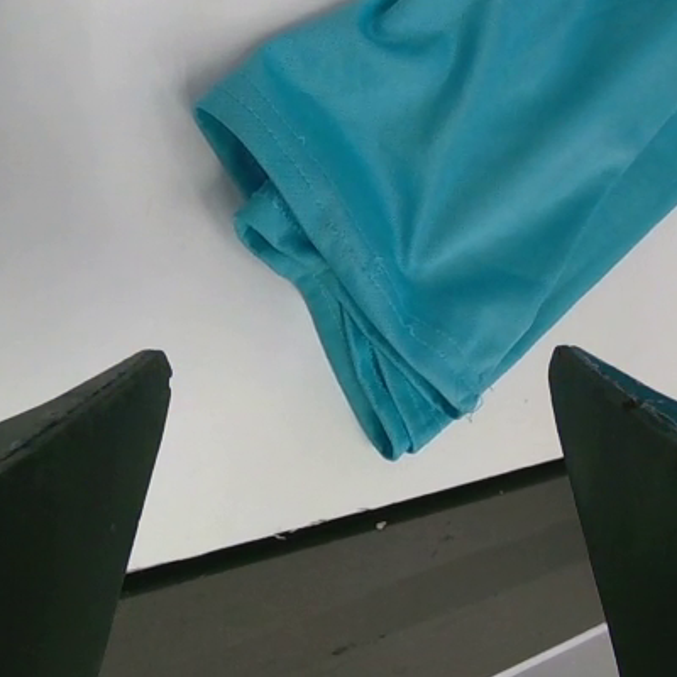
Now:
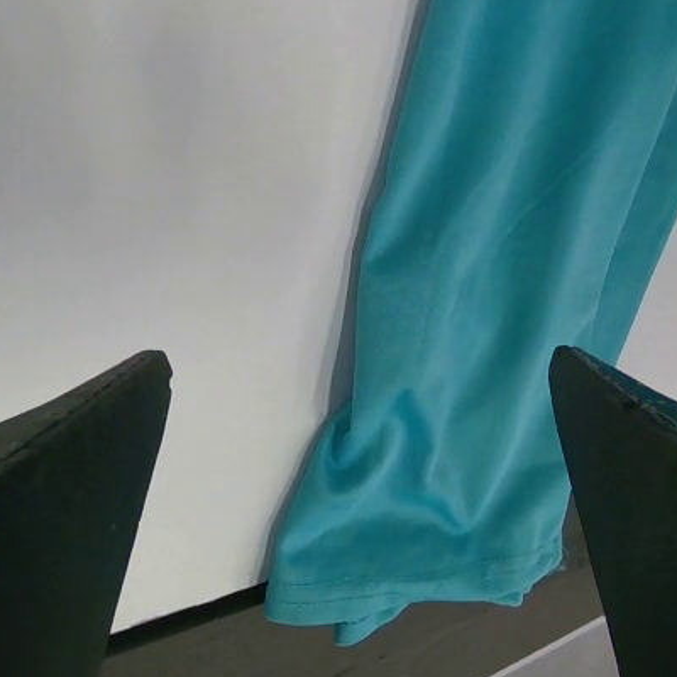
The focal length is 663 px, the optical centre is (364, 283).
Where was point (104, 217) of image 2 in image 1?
[77, 126]
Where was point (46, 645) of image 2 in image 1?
on the gripper
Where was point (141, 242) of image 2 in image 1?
[115, 156]
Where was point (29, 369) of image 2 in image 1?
[1, 281]
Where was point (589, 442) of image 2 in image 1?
on the gripper
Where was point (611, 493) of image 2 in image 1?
on the gripper
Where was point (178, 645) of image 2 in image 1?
[161, 600]
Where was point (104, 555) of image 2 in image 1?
on the gripper
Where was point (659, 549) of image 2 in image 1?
on the gripper
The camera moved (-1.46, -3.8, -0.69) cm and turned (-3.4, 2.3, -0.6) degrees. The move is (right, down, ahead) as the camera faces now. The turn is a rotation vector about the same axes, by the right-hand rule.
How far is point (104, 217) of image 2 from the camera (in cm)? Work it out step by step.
Same point in image 1: (77, 126)
Lens distortion: small
Corrected for the turn = (77, 126) rotated by (3.4, -2.3, 0.6) degrees = (42, 77)
Disparity in y = 77 - 217 = -140 px
Pixels from centre = 77 - 283 = -206 px
Depth = (focal length × move down - pixels from centre × move ahead) / disparity = (663 × (-3.8) - (-206) × (-0.69)) / (-140) = (-2519.4 - 142.14) / (-140) = -2661.54 / (-140) = 19.0 cm
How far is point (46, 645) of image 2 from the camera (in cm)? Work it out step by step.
Same point in image 1: it moves with the camera, so can't triangulate
Estimated depth ≈ 9.2 cm
